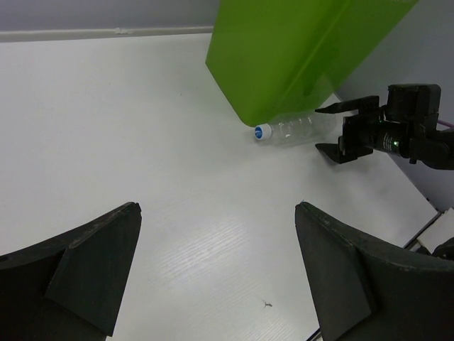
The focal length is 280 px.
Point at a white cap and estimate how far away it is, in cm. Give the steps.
Location: (264, 131)
Endpoints: (254, 133), (272, 130)
Span in pixels = √((272 − 254)² + (133 − 130)²) = 18 px
Physical span ≈ 3.6 cm
Distance = focal length × physical span / span in pixels = 280 × 3.6 / 18 = 56.0 cm
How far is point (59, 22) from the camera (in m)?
0.561
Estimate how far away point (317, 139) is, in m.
0.666
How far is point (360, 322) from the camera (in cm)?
7.9
